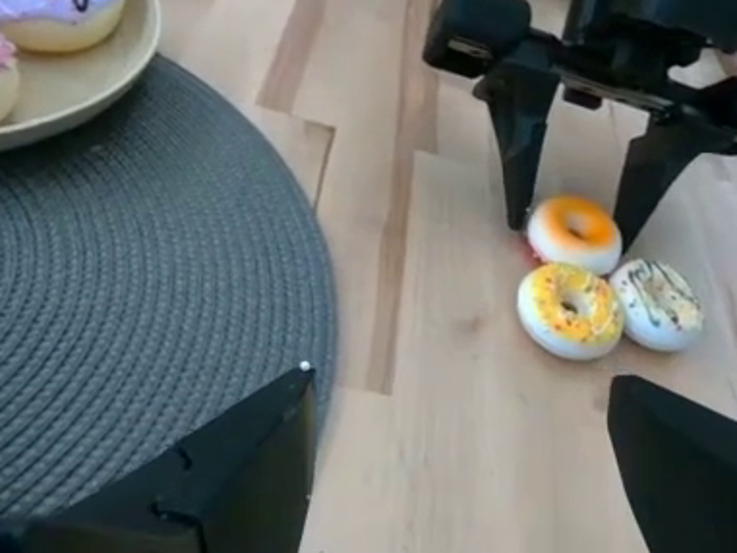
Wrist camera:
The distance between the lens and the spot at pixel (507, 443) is 238mm.
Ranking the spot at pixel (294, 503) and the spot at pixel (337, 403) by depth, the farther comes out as the spot at pixel (337, 403).
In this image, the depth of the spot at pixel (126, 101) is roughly 308mm.
